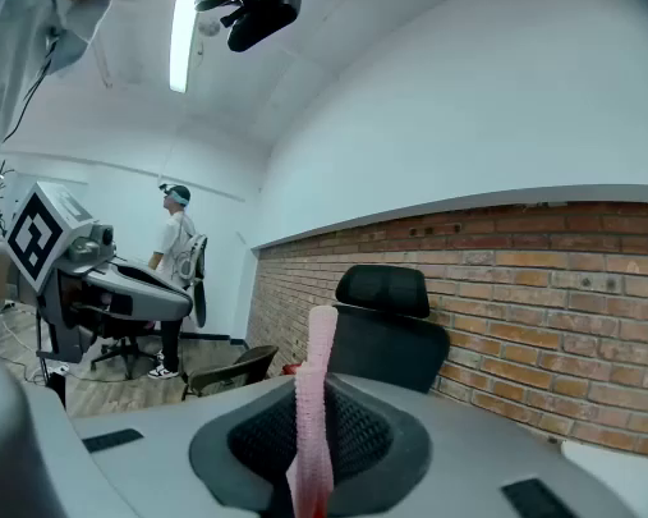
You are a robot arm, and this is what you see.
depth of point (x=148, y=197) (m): 2.06
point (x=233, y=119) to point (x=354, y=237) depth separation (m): 1.36
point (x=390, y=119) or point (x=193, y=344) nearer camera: point (x=390, y=119)
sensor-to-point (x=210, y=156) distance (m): 2.56
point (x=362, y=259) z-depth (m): 1.07
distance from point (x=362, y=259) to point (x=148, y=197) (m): 2.96
